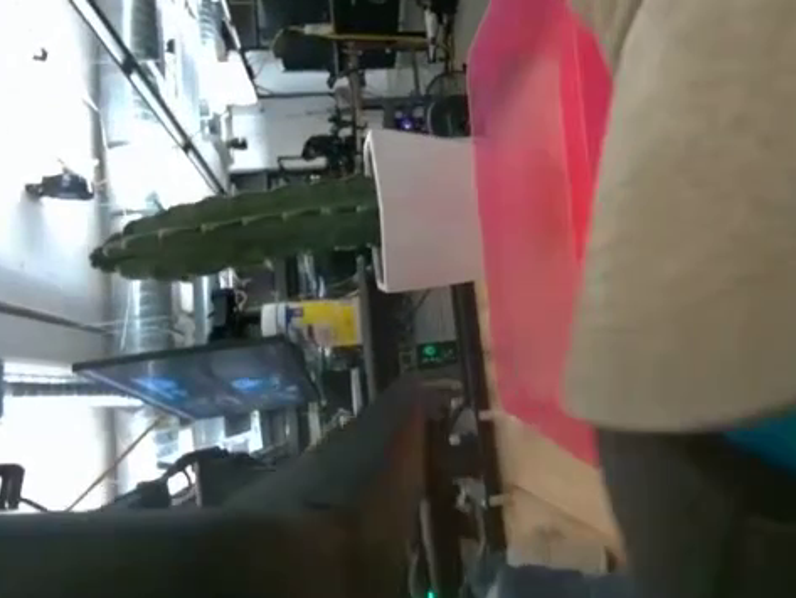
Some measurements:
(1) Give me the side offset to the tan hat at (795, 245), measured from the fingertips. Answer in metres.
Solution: right by 0.034 metres
